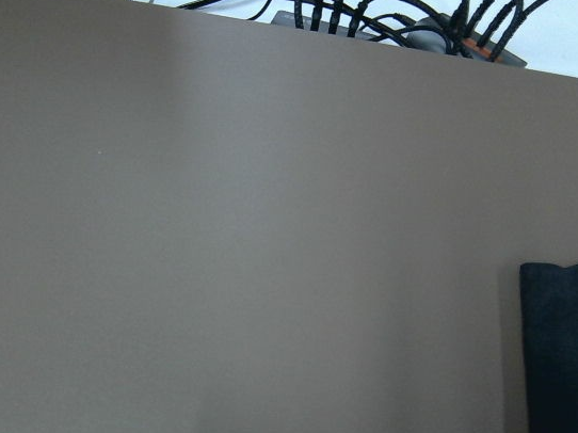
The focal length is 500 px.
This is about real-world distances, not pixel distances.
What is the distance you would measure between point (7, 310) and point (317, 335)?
0.152m

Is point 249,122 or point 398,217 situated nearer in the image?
point 398,217

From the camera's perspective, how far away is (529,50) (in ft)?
1.636

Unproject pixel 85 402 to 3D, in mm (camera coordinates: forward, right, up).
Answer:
(219, -92, -84)

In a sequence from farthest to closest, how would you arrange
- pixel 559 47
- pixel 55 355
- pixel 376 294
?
1. pixel 559 47
2. pixel 376 294
3. pixel 55 355

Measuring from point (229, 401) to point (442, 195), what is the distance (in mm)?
170

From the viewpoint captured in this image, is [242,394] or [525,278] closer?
[242,394]

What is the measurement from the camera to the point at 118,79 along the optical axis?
0.314 m

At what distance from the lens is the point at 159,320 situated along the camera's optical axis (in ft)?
0.795

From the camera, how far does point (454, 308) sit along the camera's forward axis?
265mm

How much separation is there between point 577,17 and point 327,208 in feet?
1.414

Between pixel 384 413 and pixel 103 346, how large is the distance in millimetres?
137

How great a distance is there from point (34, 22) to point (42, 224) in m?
0.156

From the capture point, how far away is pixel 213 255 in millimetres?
263

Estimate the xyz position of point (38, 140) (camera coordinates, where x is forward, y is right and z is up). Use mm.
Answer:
(285, -146, 45)

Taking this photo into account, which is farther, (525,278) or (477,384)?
(525,278)

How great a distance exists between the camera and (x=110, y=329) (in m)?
0.237

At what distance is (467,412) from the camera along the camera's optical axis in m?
0.239

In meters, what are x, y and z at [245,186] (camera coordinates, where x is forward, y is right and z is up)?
(0.287, -0.025, 0.018)

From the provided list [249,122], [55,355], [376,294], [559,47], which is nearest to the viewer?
[55,355]

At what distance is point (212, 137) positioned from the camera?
301 mm

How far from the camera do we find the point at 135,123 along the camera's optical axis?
299 mm

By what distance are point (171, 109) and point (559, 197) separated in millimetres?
245
